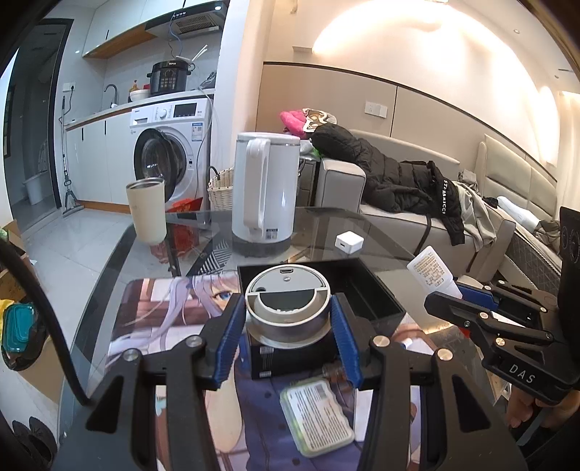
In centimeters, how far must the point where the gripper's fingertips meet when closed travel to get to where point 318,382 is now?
13.2

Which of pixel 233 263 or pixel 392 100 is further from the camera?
pixel 392 100

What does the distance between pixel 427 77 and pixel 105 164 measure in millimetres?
2695

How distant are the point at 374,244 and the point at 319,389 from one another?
0.41m

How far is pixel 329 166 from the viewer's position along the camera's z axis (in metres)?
0.97

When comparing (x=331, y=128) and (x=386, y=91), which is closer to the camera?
(x=331, y=128)

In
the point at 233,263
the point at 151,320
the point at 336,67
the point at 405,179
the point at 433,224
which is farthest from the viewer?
the point at 336,67

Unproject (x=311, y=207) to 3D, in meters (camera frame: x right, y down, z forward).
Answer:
(0.070, -0.105, 0.697)

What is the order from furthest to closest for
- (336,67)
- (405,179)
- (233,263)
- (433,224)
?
(336,67)
(405,179)
(433,224)
(233,263)

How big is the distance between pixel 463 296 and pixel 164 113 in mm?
1461

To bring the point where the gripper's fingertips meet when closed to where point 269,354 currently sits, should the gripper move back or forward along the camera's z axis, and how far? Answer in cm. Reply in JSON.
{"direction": "forward", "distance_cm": 5.3}

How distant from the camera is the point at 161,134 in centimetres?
94.4

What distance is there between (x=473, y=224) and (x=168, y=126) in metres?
1.91

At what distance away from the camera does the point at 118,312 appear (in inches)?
9.55

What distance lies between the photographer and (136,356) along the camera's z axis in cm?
6.2

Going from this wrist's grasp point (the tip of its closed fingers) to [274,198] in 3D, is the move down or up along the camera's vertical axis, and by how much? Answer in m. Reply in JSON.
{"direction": "up", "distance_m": 0.120}

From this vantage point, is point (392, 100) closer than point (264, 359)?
No

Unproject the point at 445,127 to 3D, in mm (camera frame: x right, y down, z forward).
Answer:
(1280, -929, 1307)

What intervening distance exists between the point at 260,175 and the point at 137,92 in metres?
1.52

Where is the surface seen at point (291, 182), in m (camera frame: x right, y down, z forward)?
(0.006, -0.123, 0.455)

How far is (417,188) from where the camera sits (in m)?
1.03

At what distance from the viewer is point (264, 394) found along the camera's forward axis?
19.3 cm

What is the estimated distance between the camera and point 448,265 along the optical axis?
1.06 meters

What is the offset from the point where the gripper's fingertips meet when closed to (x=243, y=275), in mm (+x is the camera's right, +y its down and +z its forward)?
(-56, 8, 140)

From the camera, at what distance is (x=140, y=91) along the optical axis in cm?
101.7

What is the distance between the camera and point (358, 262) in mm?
312

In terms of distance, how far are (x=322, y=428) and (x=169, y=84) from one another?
1.66 metres
